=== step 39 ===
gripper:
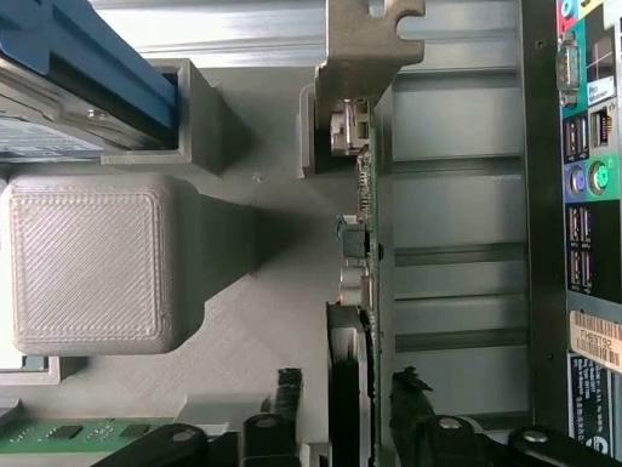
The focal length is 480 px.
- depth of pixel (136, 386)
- Maybe 216 mm.
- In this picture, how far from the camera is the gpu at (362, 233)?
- Around 140 mm.
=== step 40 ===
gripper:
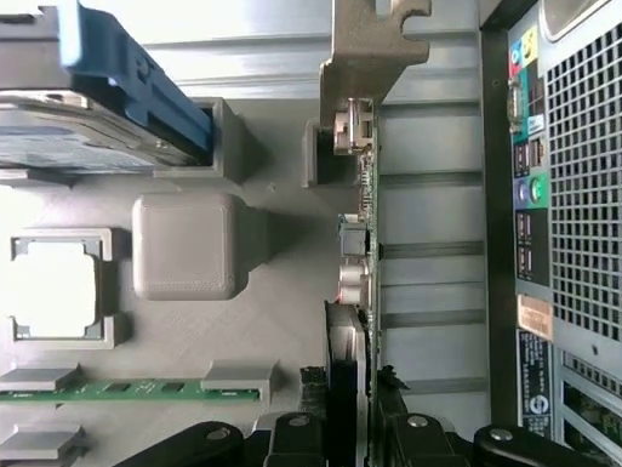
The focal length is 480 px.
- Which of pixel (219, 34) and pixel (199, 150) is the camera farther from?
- Pixel (219, 34) is the farther one.
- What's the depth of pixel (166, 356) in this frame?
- 270 mm.
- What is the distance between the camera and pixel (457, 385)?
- Around 269 mm.
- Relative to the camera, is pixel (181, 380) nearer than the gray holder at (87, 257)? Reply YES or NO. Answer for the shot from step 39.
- NO
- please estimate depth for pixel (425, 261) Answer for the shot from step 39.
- Approximately 218 mm.
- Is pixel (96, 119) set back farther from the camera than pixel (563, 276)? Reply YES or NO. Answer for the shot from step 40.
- NO
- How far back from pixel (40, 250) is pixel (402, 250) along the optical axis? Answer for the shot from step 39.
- 144 mm, approximately.
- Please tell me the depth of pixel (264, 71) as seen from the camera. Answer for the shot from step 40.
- 273 mm or so.
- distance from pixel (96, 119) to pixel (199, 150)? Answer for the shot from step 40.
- Close to 78 mm.
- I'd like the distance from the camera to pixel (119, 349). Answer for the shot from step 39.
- 75 mm.
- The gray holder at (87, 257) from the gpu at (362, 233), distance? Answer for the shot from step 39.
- My estimate is 83 mm.
